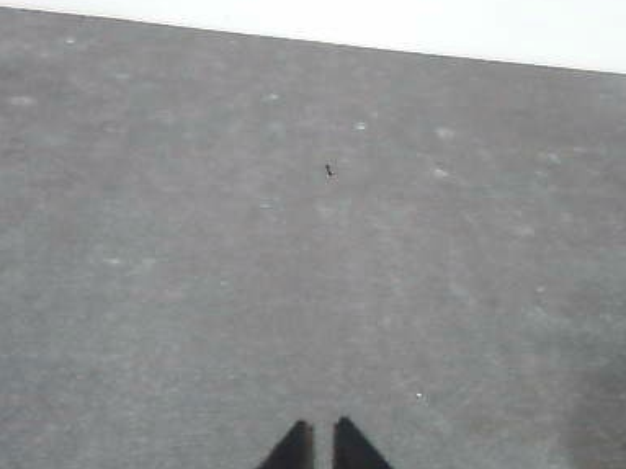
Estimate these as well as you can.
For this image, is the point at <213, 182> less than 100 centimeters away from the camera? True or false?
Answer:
True.
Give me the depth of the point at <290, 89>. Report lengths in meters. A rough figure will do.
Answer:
Approximately 0.60 meters.
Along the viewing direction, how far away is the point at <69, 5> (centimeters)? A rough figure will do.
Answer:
Approximately 69 centimeters.
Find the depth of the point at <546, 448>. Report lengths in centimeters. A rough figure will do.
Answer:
Approximately 29 centimeters.
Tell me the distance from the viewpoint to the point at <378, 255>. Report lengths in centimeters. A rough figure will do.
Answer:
Approximately 40 centimeters.
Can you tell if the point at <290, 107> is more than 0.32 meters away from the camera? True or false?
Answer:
True.
